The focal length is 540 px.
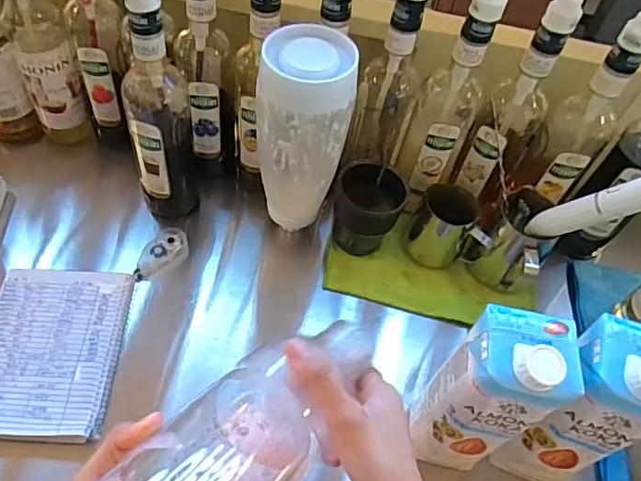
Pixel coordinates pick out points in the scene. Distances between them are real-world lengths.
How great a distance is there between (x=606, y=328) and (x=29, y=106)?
2.416ft

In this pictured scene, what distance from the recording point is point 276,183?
624 millimetres

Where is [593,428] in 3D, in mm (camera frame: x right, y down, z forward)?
(220, 152, 447)

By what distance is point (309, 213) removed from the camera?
68.0cm

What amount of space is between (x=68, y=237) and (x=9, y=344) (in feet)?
1.630

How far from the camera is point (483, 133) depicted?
655 millimetres

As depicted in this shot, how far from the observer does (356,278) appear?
0.687 meters

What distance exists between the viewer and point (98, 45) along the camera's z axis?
66.2 centimetres

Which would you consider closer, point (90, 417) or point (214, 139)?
point (90, 417)

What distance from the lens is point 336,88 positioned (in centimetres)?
52.5

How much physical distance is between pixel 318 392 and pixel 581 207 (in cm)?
39.3

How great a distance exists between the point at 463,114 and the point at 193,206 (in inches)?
14.69

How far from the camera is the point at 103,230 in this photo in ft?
3.506

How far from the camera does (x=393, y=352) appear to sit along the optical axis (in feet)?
4.305

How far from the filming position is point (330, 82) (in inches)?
20.42

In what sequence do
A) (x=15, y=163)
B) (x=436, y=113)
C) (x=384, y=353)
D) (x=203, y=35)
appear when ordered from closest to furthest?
(x=203, y=35), (x=436, y=113), (x=15, y=163), (x=384, y=353)

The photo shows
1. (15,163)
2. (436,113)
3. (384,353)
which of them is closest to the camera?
(436,113)

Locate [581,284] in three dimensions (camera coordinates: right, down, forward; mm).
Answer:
(342, 58, 725)

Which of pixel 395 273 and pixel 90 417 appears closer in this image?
pixel 90 417

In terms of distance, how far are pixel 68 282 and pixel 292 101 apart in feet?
1.155

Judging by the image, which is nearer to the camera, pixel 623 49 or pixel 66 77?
pixel 623 49

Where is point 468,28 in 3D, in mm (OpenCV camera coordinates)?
(153, -221, 569)

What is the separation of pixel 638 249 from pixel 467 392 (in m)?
0.573
